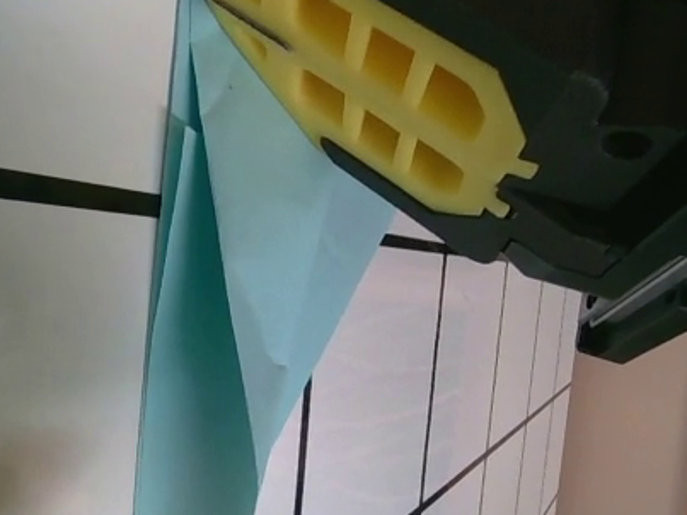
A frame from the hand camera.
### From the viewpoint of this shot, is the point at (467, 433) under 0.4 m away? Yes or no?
Yes.

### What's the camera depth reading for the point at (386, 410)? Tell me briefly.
It's about 0.217 m away.

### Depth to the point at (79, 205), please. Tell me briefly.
Its depth is about 0.098 m.

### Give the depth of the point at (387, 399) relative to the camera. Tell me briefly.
Roughly 0.217 m.

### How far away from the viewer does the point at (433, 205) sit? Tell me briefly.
I'd say 0.125 m.

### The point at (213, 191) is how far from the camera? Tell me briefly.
It's 0.125 m away.

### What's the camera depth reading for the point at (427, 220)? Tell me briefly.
That's 0.129 m.

